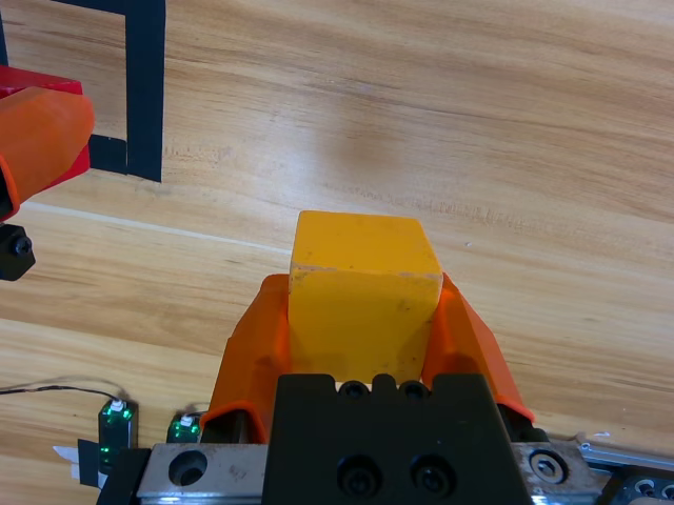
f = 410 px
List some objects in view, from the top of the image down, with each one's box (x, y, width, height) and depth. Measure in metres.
1. black tape: [0, 0, 166, 182]; 0.234 m
2. black tape: [78, 439, 21, 49]; 0.338 m

